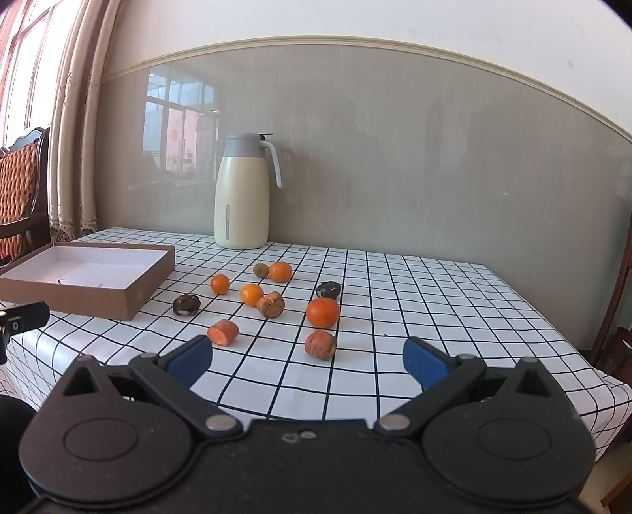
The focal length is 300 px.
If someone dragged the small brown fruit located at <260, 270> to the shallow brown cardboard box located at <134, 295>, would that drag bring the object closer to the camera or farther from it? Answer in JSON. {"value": "closer"}
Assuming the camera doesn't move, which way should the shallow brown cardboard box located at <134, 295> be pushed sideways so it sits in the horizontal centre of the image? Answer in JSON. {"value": "right"}
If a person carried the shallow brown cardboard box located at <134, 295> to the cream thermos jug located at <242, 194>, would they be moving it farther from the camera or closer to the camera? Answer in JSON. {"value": "farther"}
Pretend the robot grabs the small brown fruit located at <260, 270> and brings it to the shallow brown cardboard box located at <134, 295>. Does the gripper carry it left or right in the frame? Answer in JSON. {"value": "left"}
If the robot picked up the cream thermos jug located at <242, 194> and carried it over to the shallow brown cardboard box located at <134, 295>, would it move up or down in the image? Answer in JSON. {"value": "down"}
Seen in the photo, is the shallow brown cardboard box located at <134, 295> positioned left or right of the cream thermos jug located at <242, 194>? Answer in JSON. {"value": "left"}
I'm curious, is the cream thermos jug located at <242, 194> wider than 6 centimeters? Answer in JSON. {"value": true}
